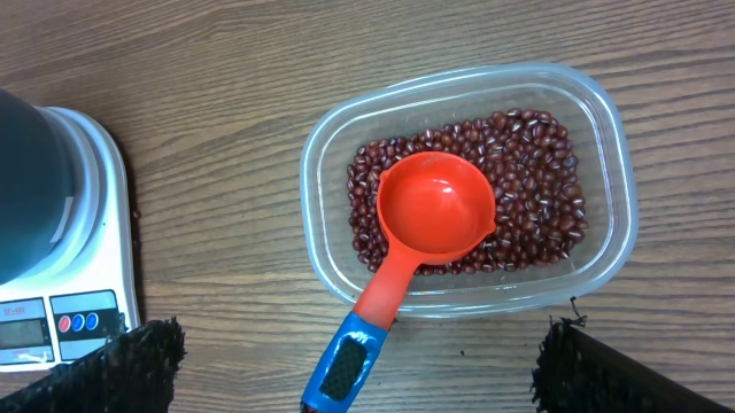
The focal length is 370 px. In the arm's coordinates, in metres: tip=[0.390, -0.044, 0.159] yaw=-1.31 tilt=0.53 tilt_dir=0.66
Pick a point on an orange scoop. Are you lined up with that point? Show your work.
Orange scoop: pixel (434, 191)
Where the gripper would land: (406, 285)
Error right in the picture ≈ 0.012 m
Error up in the picture ≈ 0.050 m
Picture right, in the arm's axes = (cos(yaw), sin(yaw)) = (cos(-1.31), sin(-1.31)) = (0.258, -0.966)
Picture up, in the arm's axes = (-sin(yaw), cos(yaw)) = (0.966, 0.258)
Move = error right × picture right + error up × picture up = 0.012 × (0.258, -0.966) + 0.050 × (0.966, 0.258) = (0.051, 0.001) m
New position = tip + move = (0.390, -0.044) + (0.051, 0.001) = (0.441, -0.043) m
Length of the move = √(0.051² + 0.001²) = 0.051 m
Lined up (within 0.02 m)? 0.051 ≥ 0.02, so no
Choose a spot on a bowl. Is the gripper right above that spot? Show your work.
Bowl: pixel (432, 101)
Where the gripper would land: (406, 285)
Error right in the picture ≈ 0.013 m
Error up in the picture ≈ 0.095 m
Picture right, in the arm's axes = (cos(yaw), sin(yaw)) = (cos(-1.31), sin(-1.31)) = (0.258, -0.966)
Picture up, in the arm's axes = (-sin(yaw), cos(yaw)) = (0.966, 0.258)
Move = error right × picture right + error up × picture up = 0.013 × (0.258, -0.966) + 0.095 × (0.966, 0.258) = (0.095, 0.012) m
New position = tip + move = (0.390, -0.044) + (0.095, 0.012) = (0.485, -0.032) m
Length of the move = √(0.095² + 0.012²) = 0.096 m
Lined up (within 0.02 m)? 0.096 ≥ 0.02, so no
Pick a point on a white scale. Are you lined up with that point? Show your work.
White scale: pixel (67, 303)
Where the gripper would land: (406, 285)
Error right in the picture ≈ -0.284 m
Error up in the picture ≈ -0.037 m
Picture right, in the arm's axes = (cos(yaw), sin(yaw)) = (cos(-1.31), sin(-1.31)) = (0.258, -0.966)
Picture up, in the arm's axes = (-sin(yaw), cos(yaw)) = (0.966, 0.258)
Move = error right × picture right + error up × picture up = -0.284 × (0.258, -0.966) + (-0.037) × (0.966, 0.258) = (-0.109, 0.265) m
New position = tip + move = (0.390, -0.044) + (-0.109, 0.265) = (0.281, 0.221) m
Length of the move = √((-0.109)² + 0.265²) = 0.287 m
Lined up (within 0.02 m)? 0.287 ≥ 0.02, so no
